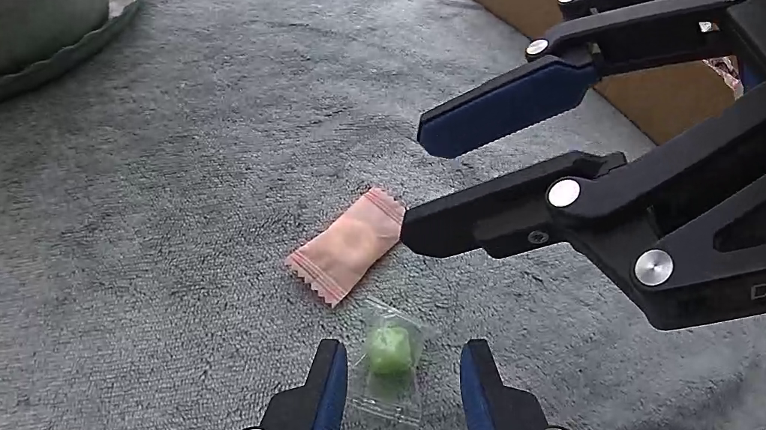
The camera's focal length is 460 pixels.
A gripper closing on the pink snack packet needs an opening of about 0.020 m.
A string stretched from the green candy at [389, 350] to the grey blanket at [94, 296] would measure 0.098 m.
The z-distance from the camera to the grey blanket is 0.125 m.
